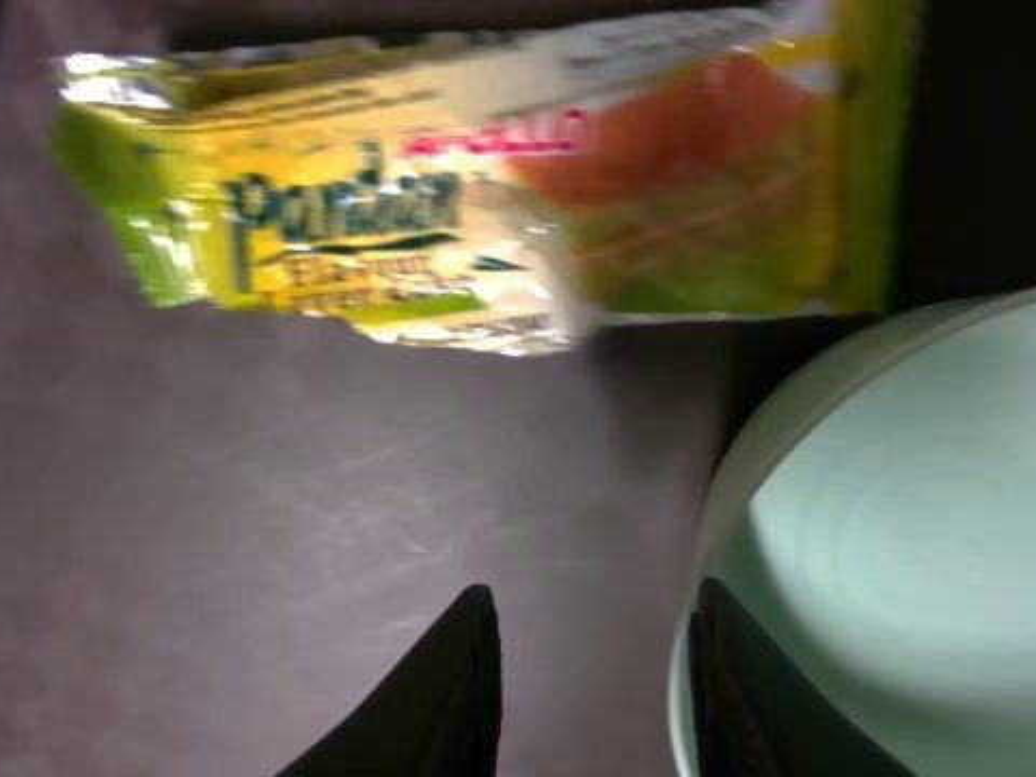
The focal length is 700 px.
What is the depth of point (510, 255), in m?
0.124
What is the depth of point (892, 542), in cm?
13.9
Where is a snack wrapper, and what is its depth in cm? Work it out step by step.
Pixel: (469, 191)
Edge pixels: (108, 218), (896, 159)
Size in the image = √((896 - 108)² + (218 - 159)²) = 790 px
Physical size ≈ 13.2 cm
Distance from the camera = focal length · physical size / size in the image = 700 · 13.2 / 790 = 11.7 cm
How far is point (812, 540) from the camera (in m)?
0.139
